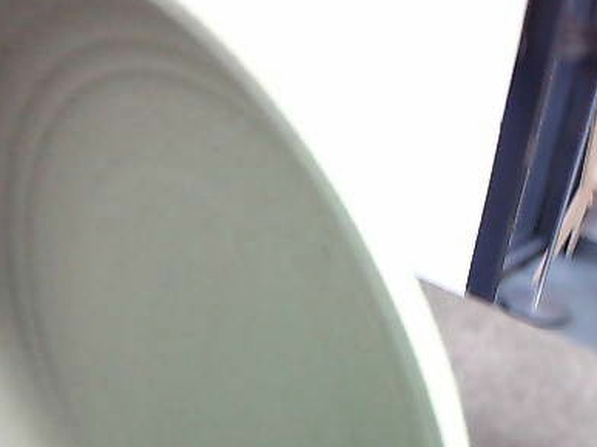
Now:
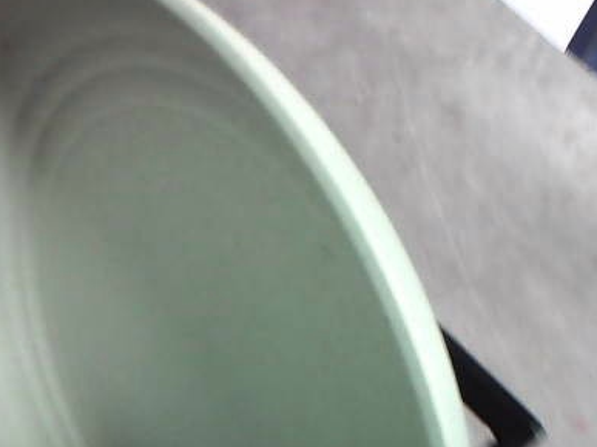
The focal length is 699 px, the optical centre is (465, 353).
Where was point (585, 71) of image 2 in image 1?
[465, 297]
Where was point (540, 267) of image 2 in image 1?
out of view
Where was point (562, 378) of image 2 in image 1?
out of view
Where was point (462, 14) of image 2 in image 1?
hidden
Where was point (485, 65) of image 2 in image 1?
hidden
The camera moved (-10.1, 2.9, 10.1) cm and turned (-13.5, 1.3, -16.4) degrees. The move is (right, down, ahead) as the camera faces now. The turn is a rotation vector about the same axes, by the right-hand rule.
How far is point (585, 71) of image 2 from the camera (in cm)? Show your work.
Same point in image 1: (465, 297)
Lens distortion: small
With the camera's turn undone = (465, 297) rotated by (13.5, -1.3, 16.4) degrees = (490, 127)
Shift in x = 490 − 585 = -95 px
Pixels from centre = 490 − 465 = 25 px
Depth = (focal length × move right − pixels from centre × move ahead) / shift = (699 × (-10.1) − 25 × 10.1) / (-95) = (-7059.9 − 252.5) / (-95) = -7312.4 / (-95) = 77.0 cm
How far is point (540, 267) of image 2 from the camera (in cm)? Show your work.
Same point in image 1: out of view, so can't triangulate
Depth ≈ 49.8 cm
